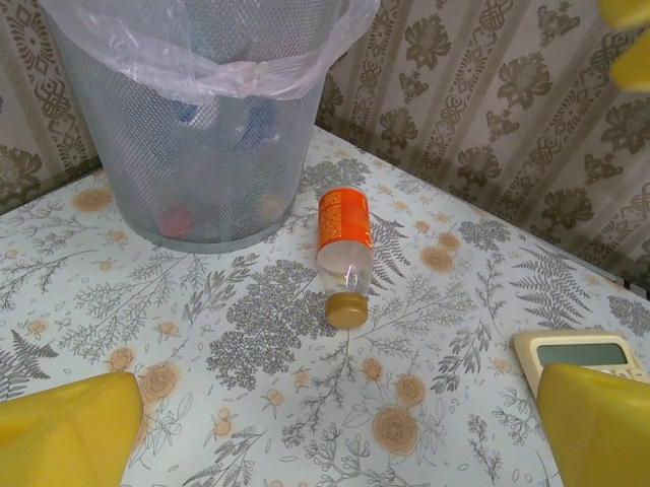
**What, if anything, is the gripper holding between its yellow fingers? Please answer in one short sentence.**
The gripper is not holding anything.

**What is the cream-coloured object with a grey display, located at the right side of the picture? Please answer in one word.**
Calculator

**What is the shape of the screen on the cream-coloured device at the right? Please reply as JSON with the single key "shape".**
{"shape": "rectangular"}

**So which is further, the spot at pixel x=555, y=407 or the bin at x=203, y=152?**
The bin at x=203, y=152

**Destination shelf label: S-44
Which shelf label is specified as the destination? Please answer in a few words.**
Shelf S-44

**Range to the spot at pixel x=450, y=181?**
25.7 inches

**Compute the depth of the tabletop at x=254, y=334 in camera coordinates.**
14.6 inches

